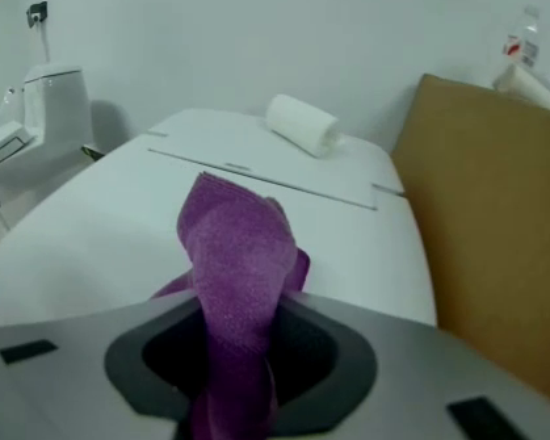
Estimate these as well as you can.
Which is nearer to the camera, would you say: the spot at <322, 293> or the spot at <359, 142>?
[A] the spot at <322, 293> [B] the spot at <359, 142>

A

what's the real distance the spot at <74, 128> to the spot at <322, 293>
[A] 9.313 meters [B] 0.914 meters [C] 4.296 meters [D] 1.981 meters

B

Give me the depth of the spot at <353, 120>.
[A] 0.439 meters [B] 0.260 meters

A

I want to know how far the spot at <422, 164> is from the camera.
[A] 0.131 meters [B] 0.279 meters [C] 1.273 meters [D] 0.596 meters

B

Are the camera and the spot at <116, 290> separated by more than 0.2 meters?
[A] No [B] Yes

A

